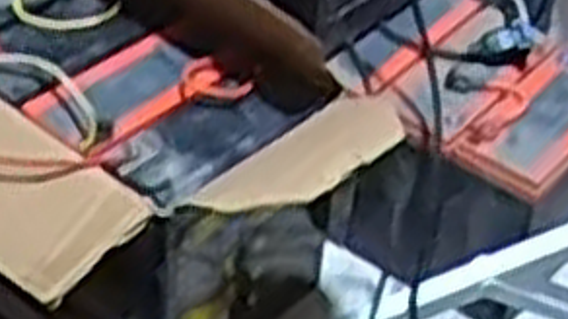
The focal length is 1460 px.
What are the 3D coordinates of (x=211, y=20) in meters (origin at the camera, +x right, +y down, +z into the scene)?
(-0.054, -0.104, 1.089)

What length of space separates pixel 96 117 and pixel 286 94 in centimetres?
14.4

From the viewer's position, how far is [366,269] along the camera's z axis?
3.936 ft

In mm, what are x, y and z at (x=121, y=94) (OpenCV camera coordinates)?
(-116, -46, 1041)

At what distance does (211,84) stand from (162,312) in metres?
0.165

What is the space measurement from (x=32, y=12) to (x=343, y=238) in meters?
0.310

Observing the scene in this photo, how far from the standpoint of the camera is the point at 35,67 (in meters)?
1.055

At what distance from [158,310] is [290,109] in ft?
0.571

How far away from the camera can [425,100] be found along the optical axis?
1110mm

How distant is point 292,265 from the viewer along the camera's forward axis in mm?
1185

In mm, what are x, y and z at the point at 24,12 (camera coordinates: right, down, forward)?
(-196, -111, 1104)

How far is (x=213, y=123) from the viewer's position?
102.8cm

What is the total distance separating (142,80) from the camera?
1.054m

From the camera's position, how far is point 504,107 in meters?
1.119

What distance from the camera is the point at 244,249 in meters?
1.106

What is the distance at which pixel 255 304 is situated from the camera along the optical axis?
3.660 ft

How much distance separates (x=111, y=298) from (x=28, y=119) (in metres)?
0.140

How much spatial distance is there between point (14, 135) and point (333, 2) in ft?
0.874
